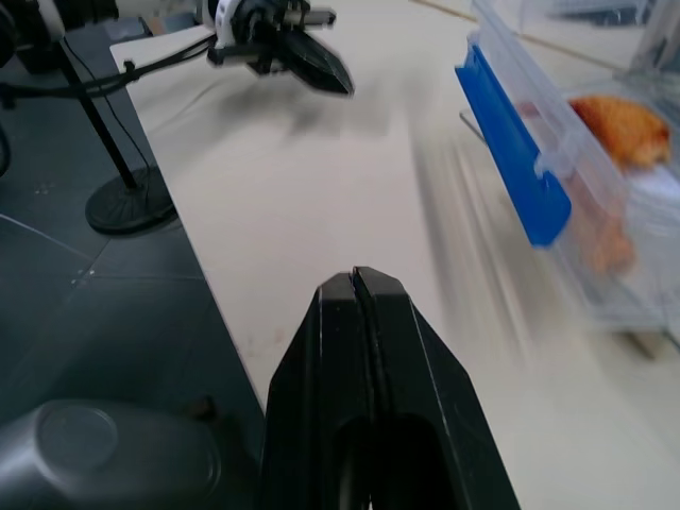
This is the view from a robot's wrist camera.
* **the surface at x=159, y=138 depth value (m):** 0.365
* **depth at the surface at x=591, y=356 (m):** 0.182
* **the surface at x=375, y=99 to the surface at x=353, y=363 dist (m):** 0.337
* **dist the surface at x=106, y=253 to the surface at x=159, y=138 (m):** 0.842
